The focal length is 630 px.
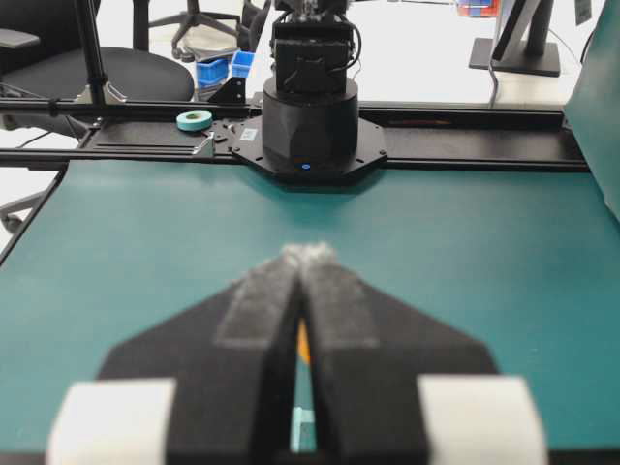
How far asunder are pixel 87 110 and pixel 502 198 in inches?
22.64

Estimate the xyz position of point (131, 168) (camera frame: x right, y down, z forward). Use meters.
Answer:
(-0.219, -0.092, 0.790)

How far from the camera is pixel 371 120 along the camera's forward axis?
901mm

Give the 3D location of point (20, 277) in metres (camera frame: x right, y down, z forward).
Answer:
(-0.271, 0.035, 0.598)

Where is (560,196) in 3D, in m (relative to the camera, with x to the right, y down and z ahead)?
(0.313, -0.055, 0.774)

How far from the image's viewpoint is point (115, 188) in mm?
747

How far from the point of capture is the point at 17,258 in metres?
0.624

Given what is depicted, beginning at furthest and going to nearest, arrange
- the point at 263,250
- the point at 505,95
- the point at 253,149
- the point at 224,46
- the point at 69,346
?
the point at 224,46 → the point at 505,95 → the point at 253,149 → the point at 263,250 → the point at 69,346

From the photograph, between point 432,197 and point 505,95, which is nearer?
point 432,197

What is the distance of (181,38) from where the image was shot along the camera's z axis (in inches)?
120.21

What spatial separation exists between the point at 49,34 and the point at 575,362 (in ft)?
5.124

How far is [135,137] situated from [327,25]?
0.350m

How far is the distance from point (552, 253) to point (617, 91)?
18.7 centimetres

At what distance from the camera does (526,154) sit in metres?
0.833

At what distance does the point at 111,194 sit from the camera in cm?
73.3

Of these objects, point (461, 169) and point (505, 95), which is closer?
point (461, 169)

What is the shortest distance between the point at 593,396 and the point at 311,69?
401 millimetres

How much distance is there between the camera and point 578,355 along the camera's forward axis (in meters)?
0.544

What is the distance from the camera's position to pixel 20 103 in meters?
0.882

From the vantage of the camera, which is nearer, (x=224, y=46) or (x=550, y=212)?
(x=550, y=212)

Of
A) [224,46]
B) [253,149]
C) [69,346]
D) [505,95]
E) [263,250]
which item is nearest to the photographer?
[69,346]

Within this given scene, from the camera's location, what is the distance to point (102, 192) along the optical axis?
737 millimetres

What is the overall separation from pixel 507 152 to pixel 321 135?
0.942ft
